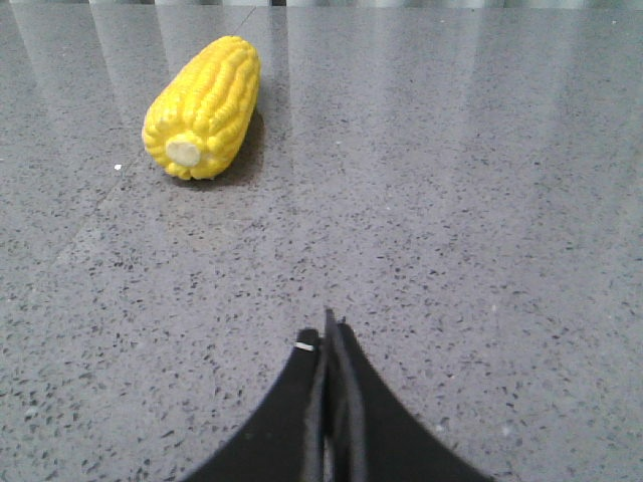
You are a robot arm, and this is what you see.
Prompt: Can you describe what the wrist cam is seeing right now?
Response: A yellow, bumpy object that looks like a toy ear of corn is lying on a grey speckled surface. Dark gripper fingers come in from the bottom edge. The rest of the surface looks clear.

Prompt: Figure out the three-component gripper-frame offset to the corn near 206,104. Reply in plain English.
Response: Travel 6.2 cm to the left, 4.1 cm up and 16.2 cm forward.

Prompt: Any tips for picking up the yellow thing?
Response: Close the fingers across its narrow sides near the middle and squeeze gently, since it may roll.

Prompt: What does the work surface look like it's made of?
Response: It looks like speckled grey stone, possibly granite or a laminate imitating it.

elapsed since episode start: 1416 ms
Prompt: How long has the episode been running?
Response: 1416 ms

